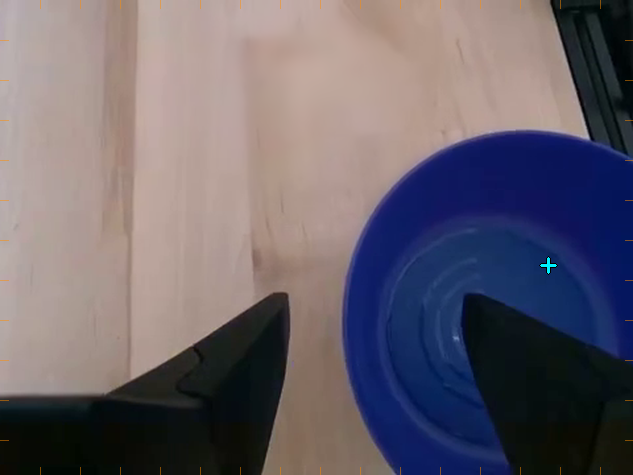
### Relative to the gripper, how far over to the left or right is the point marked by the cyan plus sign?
Right by 6.8 cm.

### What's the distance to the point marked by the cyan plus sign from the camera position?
About 16.0 cm.

